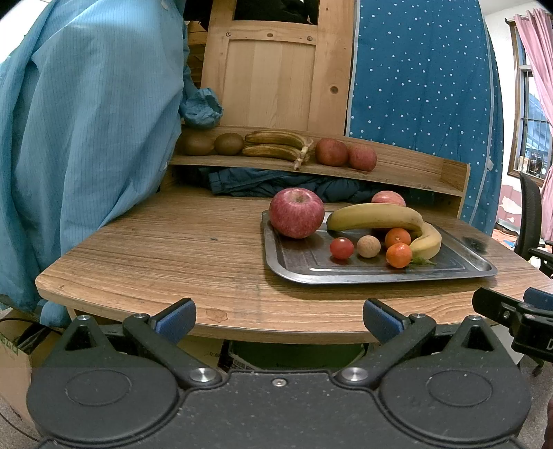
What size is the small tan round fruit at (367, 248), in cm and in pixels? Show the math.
True size ≈ 2.6 cm
Opposite edges: (366, 258), (370, 235)
Size in the image = √((370 − 366)² + (258 − 235)²) = 23 px
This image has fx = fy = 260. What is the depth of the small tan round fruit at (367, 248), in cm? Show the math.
Distance from the camera = focal length × true size ÷ size in the image = 260 × 2.6 ÷ 23 = 29.4 cm
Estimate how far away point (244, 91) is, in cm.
52.4
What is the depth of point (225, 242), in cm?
28.8
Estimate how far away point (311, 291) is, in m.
0.213
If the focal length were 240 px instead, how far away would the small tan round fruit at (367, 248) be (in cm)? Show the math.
Distance from the camera = focal length × true size ÷ size in the image = 240 × 2.6 ÷ 23 = 27.1 cm
